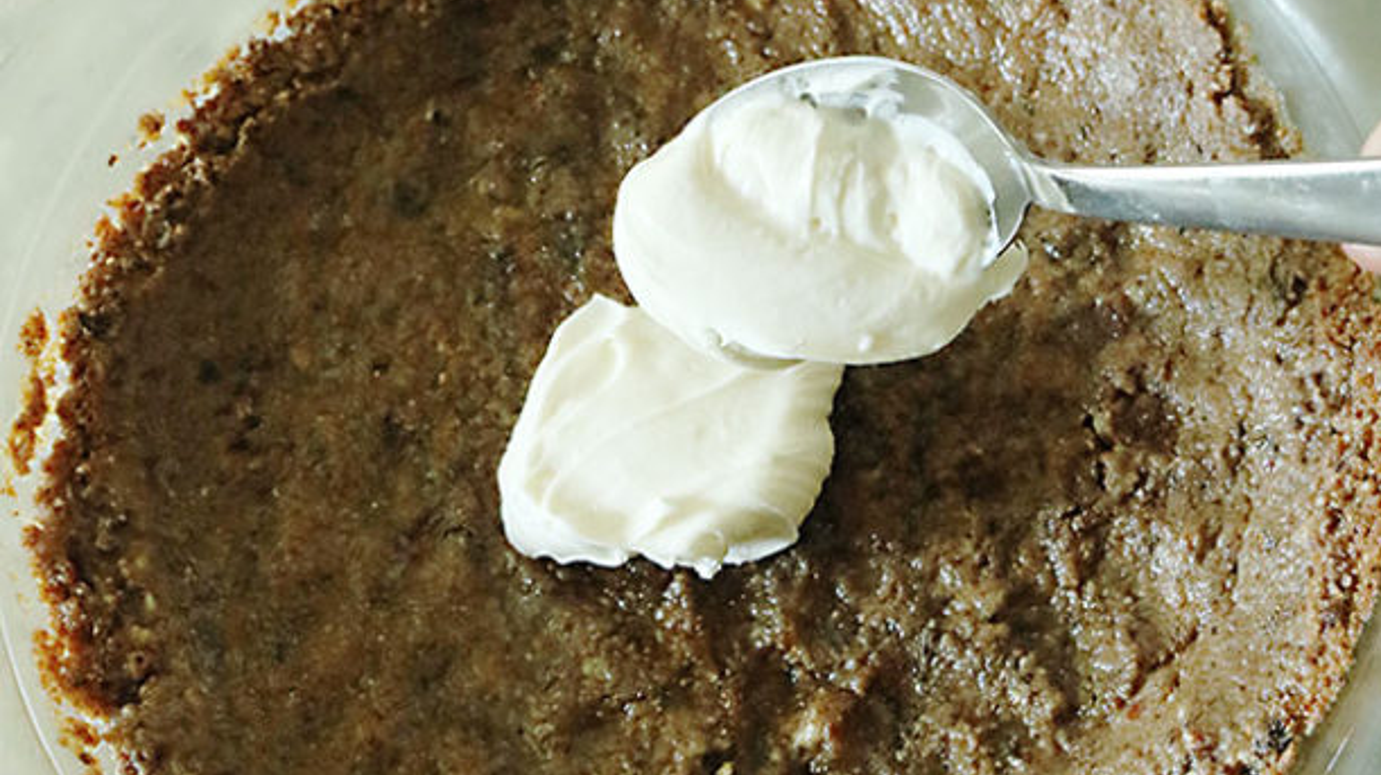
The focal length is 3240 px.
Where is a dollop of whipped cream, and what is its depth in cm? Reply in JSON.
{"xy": [812, 231], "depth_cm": 58.8}
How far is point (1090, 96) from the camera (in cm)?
62.9
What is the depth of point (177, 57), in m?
0.636
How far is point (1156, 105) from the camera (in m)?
0.623
